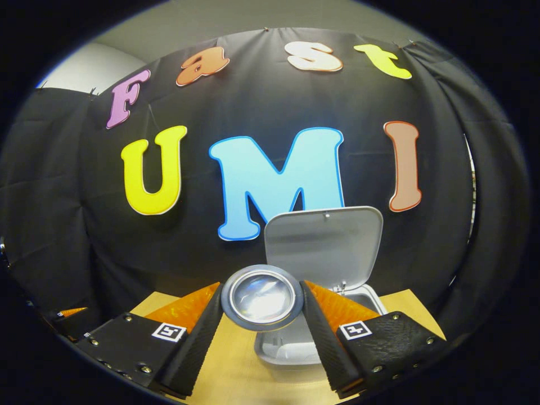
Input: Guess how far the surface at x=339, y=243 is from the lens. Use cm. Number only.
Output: 26.5
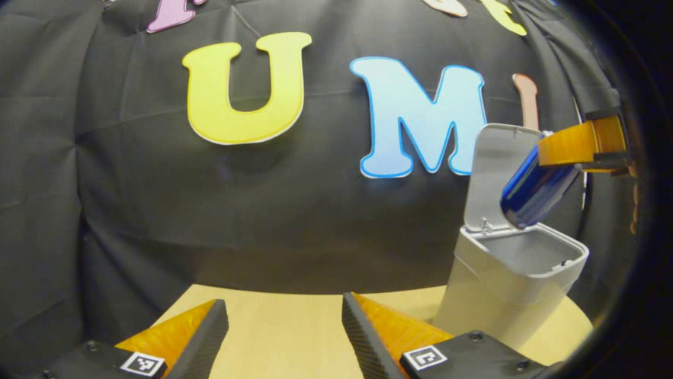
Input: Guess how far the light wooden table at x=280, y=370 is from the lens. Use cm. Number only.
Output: 34.0
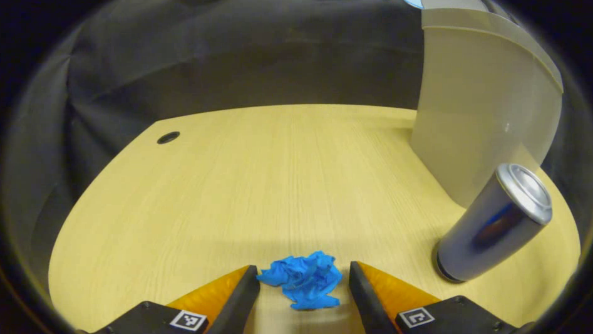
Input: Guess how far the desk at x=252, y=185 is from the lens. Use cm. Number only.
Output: 24.9
